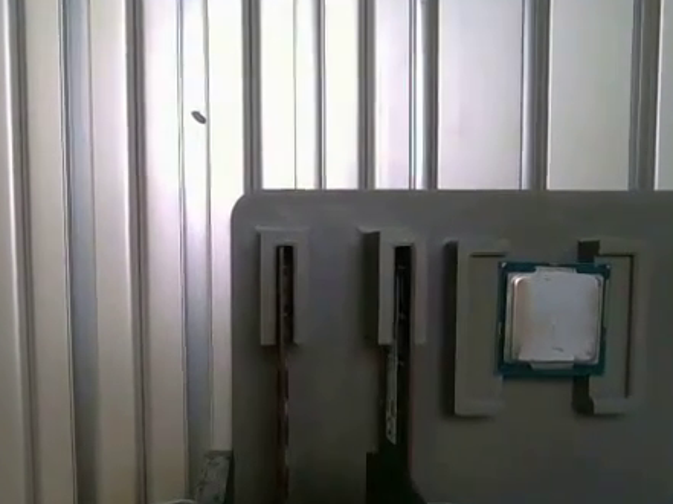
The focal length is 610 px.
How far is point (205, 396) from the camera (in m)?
0.213
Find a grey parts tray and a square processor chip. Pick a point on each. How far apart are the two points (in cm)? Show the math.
Grey parts tray: pixel (603, 449), depth ≈ 21.1 cm
Square processor chip: pixel (553, 304), depth ≈ 19.5 cm
Difference across the image ≈ 5.7 cm
Depth difference = 21.1 - 19.5 = 1.6 cm
Straight-line distance = sqrt(difference across the image^2 + depth difference^2) = sqrt(5.7^2 + 1.6^2) = 5.9 cm
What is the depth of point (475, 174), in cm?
21.0
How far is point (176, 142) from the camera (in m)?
0.207
